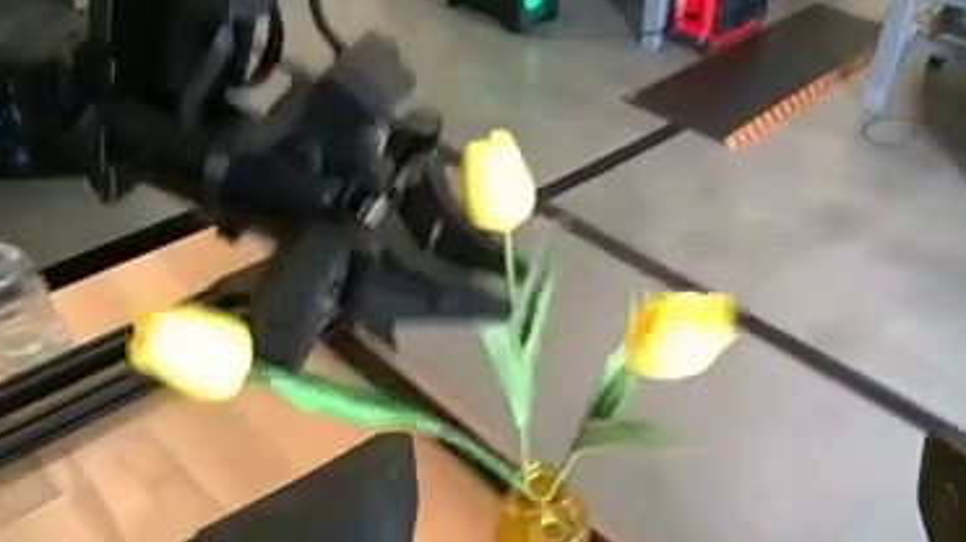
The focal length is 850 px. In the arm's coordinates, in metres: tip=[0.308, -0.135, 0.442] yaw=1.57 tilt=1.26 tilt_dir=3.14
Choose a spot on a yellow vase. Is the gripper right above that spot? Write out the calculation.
Yellow vase: at (545, 514)
Spot straight below the gripper: below the picture
Gap right in the picture ≈ -0.030 m
Gap up in the picture ≈ 0.270 m
Picture right, in the arm's axes = (cos(yaw), sin(yaw)) = (cos(1.57), sin(1.57)) = (0.001, 1.000)
Picture up, in the arm's axes = (-sin(yaw), cos(yaw)) = (-1.000, 0.001)
Move = gap right * picture right + gap up * picture up = -0.030 * (0.001, 1.000) + 0.270 * (-1.000, 0.001) = (-0.270, -0.030) m
Goal = tip + move = (0.308, -0.135) + (-0.270, -0.030) = (0.038, -0.165) m
Distance to move = sqrt((-0.270)^2 + (-0.030)^2) = 0.272 m
Lined up (within 0.02 m)? 0.272 >= 0.02, so no
